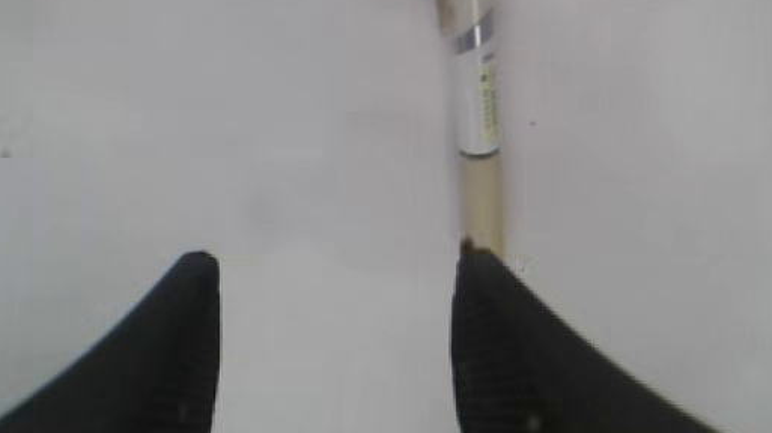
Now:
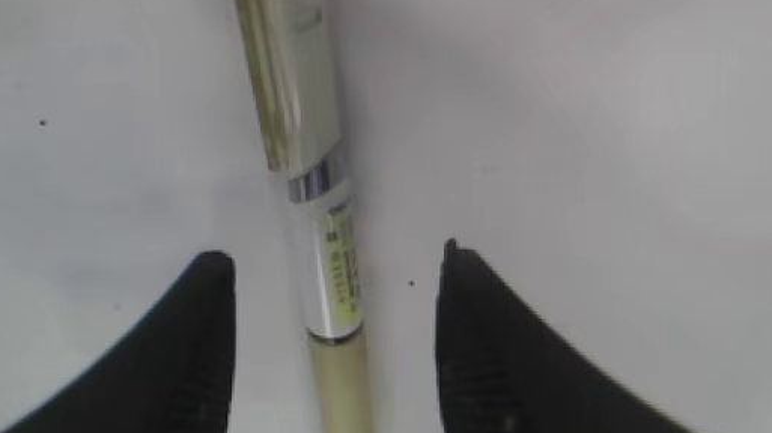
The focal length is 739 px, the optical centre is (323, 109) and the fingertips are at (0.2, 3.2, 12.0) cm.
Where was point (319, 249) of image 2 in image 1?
[473, 88]
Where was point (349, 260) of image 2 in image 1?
[494, 97]
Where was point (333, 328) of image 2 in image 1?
[479, 147]
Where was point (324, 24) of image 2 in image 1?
out of view
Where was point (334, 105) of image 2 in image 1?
out of view
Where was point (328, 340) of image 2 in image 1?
[475, 156]
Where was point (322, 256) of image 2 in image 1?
[475, 93]
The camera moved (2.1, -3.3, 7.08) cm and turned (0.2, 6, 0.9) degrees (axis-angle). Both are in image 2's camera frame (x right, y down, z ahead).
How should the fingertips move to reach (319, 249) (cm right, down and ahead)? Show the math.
In image 1: (473, 88)
Lens distortion: small
With the camera's turn undone = (473, 88) rotated by (-0.2, -6, -0.9) degrees = (393, 89)
Shift in y = 89 - 249 = -160 px
Pixels from centre = 89 - 109 = -20 px
Depth = (focal length × move down - pixels from centre × move ahead) / shift = (739 × (-3.3) - (-20) × 7.08) / (-160) = (-2438.7 - (-141.6)) / (-160) = -2297.1 / (-160) = 14.4 cm
Right of the camera = (x - centre x) × depth / focal length = (319 - 323) × 14.4 / 739 = -0.1 cm
Down from the camera = (y - centre y) × depth / focal length = (249 - 109) × 14.4 / 739 = 2.7 cm
Offset = (right, down, depth) - fingertips = (-0.1, 2.7, 14.4) - (0.2, 3.2, 12.0) = (-0.3, -0.5, 2.4) cm
Between the fingers? no
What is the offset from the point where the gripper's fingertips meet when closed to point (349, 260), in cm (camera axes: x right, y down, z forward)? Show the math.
In image 1: (494, 97)
Lens distortion: small
With the camera's turn undone = (494, 97) rotated by (-0.2, -6, -0.9) degrees = (414, 98)
Shift in y = 98 - 260 = -162 px
Pixels from centre = 98 - 109 = -11 px
Depth = (focal length × move down - pixels from centre × move ahead) / shift = (739 × (-3.3) - (-11) × 7.08) / (-162) = (-2438.7 - (-77.88)) / (-162) = -2360.82 / (-162) = 14.6 cm
Right of the camera = (x - centre x) × depth / focal length = (349 - 323) × 14.6 / 739 = 0.5 cm
Down from the camera = (y - centre y) × depth / focal length = (260 - 109) × 14.6 / 739 = 3.0 cm
Offset = (right, down, depth) - fingertips = (0.5, 3.0, 14.6) - (0.2, 3.2, 12.0) = (0.3, -0.2, 2.6) cm
Between the fingers? no
